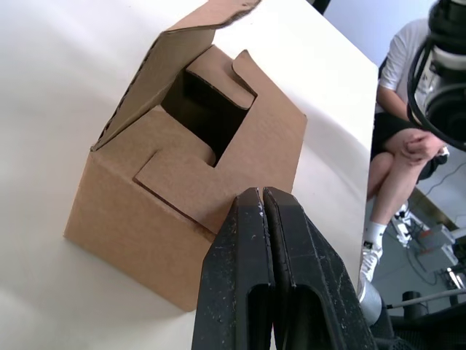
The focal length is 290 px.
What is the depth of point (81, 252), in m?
0.121
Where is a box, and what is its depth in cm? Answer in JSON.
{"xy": [170, 207], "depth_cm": 8.9}
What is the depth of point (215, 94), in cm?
14.4
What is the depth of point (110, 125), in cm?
8.1
